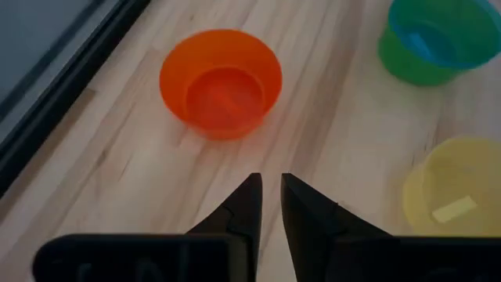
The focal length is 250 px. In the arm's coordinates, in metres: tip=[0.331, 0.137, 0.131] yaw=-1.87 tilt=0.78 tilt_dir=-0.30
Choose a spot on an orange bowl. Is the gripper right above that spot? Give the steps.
Orange bowl: pixel (221, 73)
Spot straight below the gripper: (264, 227)
Error right in the picture ≈ -0.047 m
Error up in the picture ≈ 0.175 m
Picture right, in the arm's axes = (cos(yaw), sin(yaw)) = (cos(-1.87), sin(-1.87)) = (-0.295, -0.956)
Picture up, in the arm's axes = (-sin(yaw), cos(yaw)) = (0.956, -0.295)
Move = error right × picture right + error up × picture up = -0.047 × (-0.295, -0.956) + 0.175 × (0.956, -0.295) = (0.181, -0.007) m
New position = tip + move = (0.331, 0.137) + (0.181, -0.007) = (0.512, 0.130) m
Distance to move = √(0.181² + (-0.007)²) = 0.181 m
Lined up (within 0.02 m)? 0.181 ≥ 0.02, so no
